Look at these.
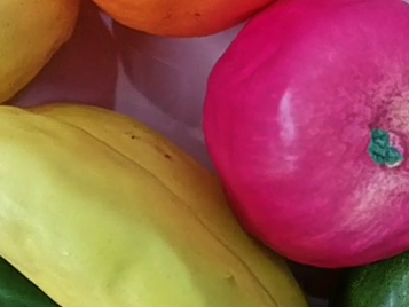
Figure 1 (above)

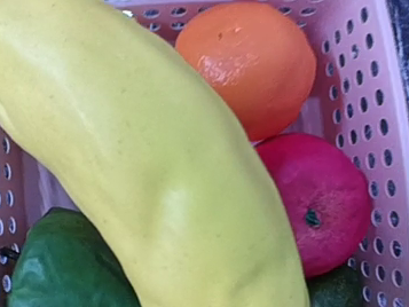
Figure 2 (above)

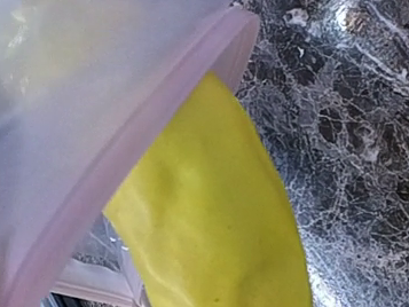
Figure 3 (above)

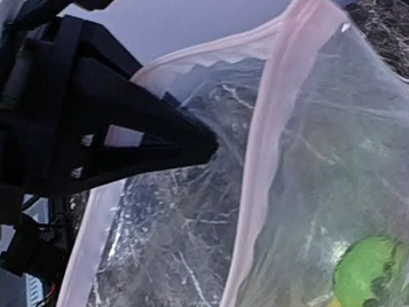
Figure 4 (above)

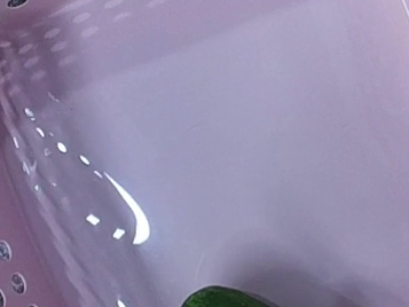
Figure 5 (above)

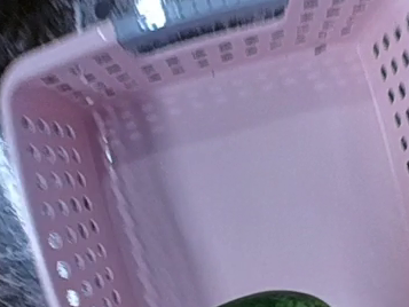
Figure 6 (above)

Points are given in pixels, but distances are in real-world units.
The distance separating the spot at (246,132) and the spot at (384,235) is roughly 0.111 metres.
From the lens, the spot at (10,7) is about 0.268 metres away.
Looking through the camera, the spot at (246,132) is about 0.242 metres away.
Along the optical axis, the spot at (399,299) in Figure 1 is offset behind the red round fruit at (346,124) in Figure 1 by 0.024 metres.
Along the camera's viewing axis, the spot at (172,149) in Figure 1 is 0.108 metres out.
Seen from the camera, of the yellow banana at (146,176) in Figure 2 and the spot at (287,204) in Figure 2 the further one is the spot at (287,204) in Figure 2.
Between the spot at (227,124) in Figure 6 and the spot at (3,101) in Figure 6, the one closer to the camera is the spot at (3,101) in Figure 6.
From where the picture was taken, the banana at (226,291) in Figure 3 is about 0.061 metres away.
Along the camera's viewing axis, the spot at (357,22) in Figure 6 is 0.208 metres out.
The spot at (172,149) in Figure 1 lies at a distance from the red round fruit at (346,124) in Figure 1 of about 0.051 metres.
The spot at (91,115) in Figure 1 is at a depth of 0.103 metres.
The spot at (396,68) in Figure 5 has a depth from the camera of 0.141 metres.
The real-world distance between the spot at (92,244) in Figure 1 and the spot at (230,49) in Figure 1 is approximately 0.055 metres.
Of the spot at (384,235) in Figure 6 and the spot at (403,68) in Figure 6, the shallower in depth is the spot at (403,68) in Figure 6.
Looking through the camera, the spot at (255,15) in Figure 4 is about 0.671 metres away.
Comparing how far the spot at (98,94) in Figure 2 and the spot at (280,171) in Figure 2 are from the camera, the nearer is the spot at (98,94) in Figure 2.
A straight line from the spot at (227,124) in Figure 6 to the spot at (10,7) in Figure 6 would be 0.193 metres long.
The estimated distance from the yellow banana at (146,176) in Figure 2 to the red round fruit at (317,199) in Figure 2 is 0.127 metres.
